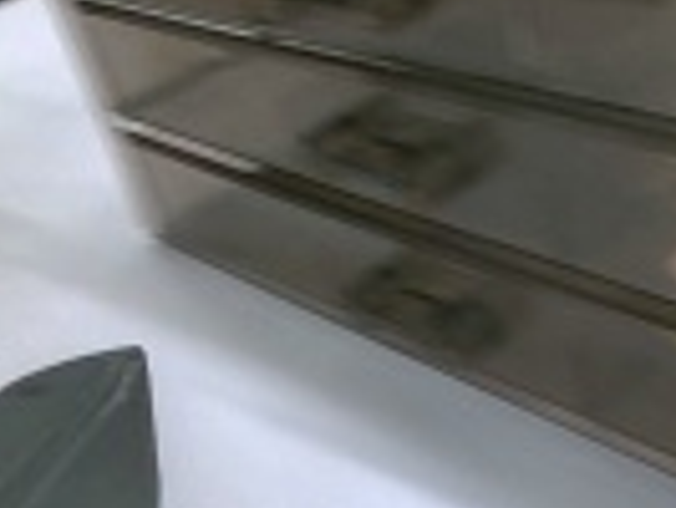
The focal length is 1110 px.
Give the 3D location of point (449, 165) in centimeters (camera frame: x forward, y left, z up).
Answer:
(19.2, -2.0, 1.5)

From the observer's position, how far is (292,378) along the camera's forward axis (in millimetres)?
245

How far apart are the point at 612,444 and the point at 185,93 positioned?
121mm

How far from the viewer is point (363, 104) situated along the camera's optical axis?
0.202 meters

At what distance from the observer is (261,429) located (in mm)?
233

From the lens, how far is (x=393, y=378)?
0.235 meters

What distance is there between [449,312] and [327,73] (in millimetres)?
51

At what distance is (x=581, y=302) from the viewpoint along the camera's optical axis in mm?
183

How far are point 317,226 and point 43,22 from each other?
30.5 centimetres

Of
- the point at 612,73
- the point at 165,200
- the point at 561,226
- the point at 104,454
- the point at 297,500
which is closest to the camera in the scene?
the point at 104,454

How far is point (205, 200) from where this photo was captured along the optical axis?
0.900 feet

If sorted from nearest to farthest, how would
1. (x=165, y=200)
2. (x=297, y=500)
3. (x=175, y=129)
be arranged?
(x=297, y=500), (x=175, y=129), (x=165, y=200)

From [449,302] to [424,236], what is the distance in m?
0.015

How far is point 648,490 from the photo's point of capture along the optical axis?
188 millimetres

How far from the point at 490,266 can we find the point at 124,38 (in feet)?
0.362

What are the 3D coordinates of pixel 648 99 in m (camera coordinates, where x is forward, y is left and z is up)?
(0.148, -0.043, 0.021)

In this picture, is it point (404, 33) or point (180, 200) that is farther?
point (180, 200)

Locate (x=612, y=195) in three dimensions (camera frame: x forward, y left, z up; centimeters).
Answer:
(16.4, -4.2, 0.9)

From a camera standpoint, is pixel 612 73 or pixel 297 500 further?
pixel 297 500

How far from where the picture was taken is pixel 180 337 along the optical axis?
0.271m

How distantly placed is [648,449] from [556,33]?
0.079 metres

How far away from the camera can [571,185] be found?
0.169 metres
